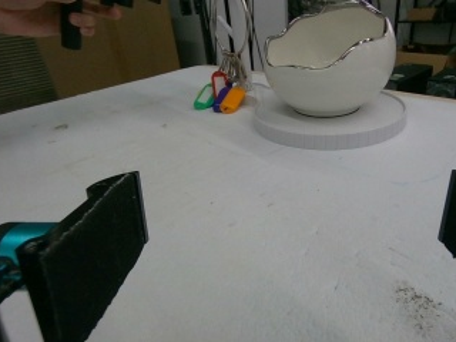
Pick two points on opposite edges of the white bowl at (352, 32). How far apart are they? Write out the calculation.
True size ≈ 12.0 cm
Edges: (271, 86), (393, 37)
Size in the image = √((393 - 271)² + (86 - 37)²) = 131 px
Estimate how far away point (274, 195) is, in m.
0.231
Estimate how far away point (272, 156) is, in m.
0.288
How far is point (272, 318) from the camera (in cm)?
14.4
